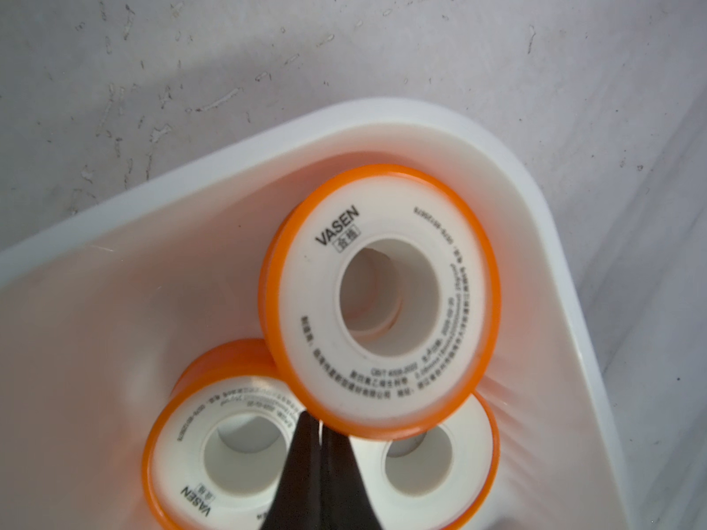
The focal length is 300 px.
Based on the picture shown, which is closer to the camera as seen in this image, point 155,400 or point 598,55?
point 155,400

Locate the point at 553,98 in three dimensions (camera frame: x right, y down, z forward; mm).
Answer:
(100, -79, 156)

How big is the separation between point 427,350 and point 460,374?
0.013 metres

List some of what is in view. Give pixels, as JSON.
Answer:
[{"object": "leaning spool", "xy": [378, 298]}]

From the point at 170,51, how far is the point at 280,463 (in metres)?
0.164

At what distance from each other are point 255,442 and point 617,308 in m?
0.207

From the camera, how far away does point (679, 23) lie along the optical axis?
16.9cm

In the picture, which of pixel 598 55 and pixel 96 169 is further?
pixel 598 55

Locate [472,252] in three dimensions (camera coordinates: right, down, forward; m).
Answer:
(0.035, -0.003, 0.091)

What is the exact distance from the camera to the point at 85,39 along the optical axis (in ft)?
0.348

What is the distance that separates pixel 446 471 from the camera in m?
0.135

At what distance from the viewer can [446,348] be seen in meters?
0.091

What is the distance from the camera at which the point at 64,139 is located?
0.108 metres

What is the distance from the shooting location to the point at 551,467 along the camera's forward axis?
0.438ft

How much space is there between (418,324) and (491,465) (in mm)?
87

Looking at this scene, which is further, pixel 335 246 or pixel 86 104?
pixel 86 104

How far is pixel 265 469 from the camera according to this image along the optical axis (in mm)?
124

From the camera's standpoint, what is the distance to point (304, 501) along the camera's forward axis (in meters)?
0.061
